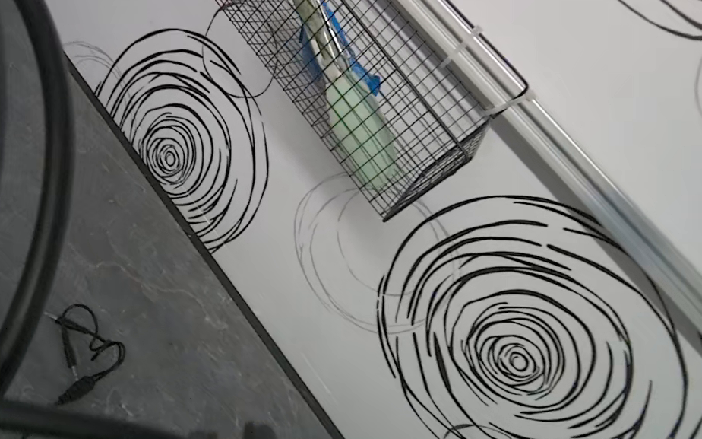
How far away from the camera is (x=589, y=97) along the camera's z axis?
1.776 ft

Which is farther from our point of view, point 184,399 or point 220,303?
point 220,303

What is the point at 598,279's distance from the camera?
0.597 m

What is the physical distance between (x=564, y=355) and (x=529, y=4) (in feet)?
1.138

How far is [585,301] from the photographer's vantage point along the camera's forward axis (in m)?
0.608

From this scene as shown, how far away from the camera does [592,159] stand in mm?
555

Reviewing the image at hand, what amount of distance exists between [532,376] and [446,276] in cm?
13.2

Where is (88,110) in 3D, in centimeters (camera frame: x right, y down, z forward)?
(-37.9, -14.6, 66.3)

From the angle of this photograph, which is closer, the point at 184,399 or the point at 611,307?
the point at 184,399

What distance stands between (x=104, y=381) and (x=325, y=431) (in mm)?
313

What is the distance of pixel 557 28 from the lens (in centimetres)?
53.1

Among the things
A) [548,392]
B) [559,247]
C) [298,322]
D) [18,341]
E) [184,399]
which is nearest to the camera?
[18,341]

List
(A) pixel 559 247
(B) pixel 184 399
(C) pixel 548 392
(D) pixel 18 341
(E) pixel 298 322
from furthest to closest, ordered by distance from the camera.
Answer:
(E) pixel 298 322 > (C) pixel 548 392 > (A) pixel 559 247 > (B) pixel 184 399 > (D) pixel 18 341

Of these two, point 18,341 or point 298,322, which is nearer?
point 18,341

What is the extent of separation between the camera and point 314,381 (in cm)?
73.7

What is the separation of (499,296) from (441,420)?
17.5 cm

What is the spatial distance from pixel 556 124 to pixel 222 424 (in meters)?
0.453

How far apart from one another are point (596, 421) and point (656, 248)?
0.201 meters

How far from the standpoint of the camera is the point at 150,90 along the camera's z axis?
0.705 meters

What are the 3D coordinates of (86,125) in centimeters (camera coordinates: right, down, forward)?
(-37.2, -12.1, 64.5)

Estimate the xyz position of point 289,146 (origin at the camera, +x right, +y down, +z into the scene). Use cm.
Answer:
(-8.5, -9.1, 66.9)

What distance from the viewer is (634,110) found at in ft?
1.759

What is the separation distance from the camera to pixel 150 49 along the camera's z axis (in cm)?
68.8
